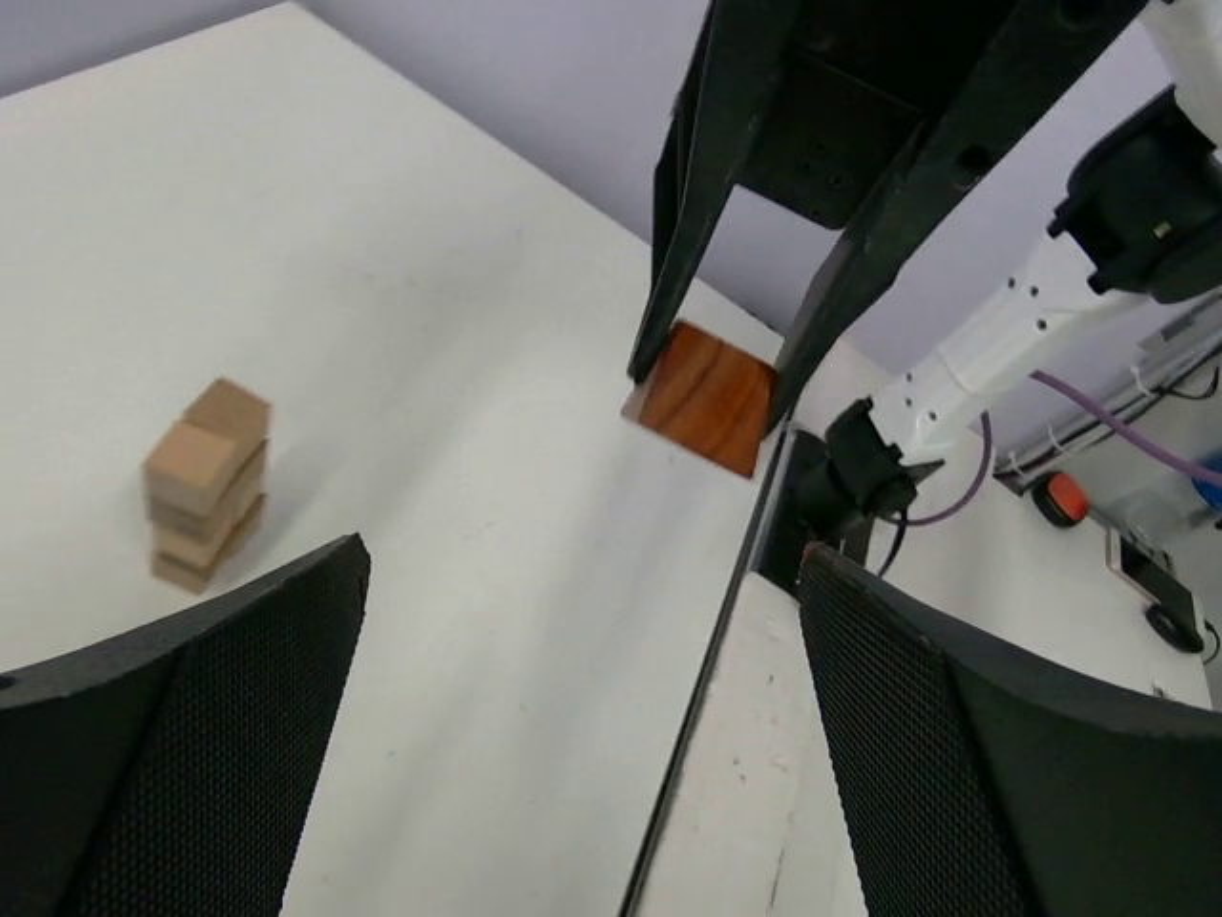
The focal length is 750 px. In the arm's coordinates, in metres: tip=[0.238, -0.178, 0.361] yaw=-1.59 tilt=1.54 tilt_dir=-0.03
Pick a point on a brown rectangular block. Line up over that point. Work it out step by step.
Brown rectangular block: pixel (193, 463)
Spot straight below the gripper: (336, 853)
Offset right in the image ≈ -0.116 m
Offset up in the image ≈ 0.136 m
Image right, in the arm's axes = (cos(yaw), sin(yaw)) = (cos(-1.59), sin(-1.59)) = (-0.019, -1.000)
Image up, in the arm's axes = (-sin(yaw), cos(yaw)) = (1.000, -0.019)
Move = offset right × image right + offset up × image up = -0.116 × (-0.019, -1.000) + 0.136 × (1.000, -0.019) = (0.138, 0.113) m
New position = tip + move = (0.238, -0.178) + (0.138, 0.113) = (0.376, -0.065) m
Length of the move = √(0.138² + 0.113²) = 0.178 m
Lined up before the move (within 0.02 m)? 0.178 ≥ 0.02, so no
